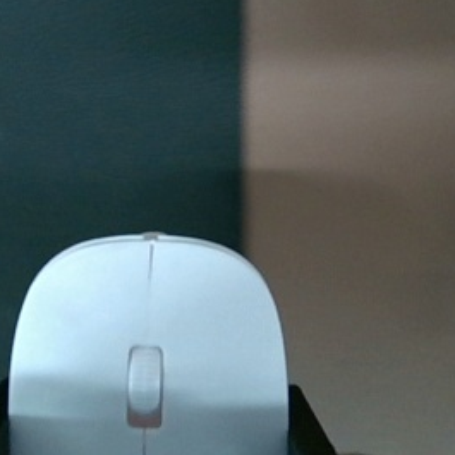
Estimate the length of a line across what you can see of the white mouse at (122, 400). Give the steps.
True size ≈ 5.6 cm
Opposite edges: (9, 400), (285, 400)
Size in the image = 285 - 9 = 276 px
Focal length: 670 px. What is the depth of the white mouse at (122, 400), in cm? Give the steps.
Distance = focal length × true size / size in the image = 670 × 5.6 / 276 = 13.6 cm
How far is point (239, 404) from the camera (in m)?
0.13
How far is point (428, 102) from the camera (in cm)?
18.5
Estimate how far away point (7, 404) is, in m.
0.14
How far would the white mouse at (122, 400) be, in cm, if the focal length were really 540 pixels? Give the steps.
Distance = focal length × true size / size in the image = 540 × 5.6 / 276 = 11.0 cm
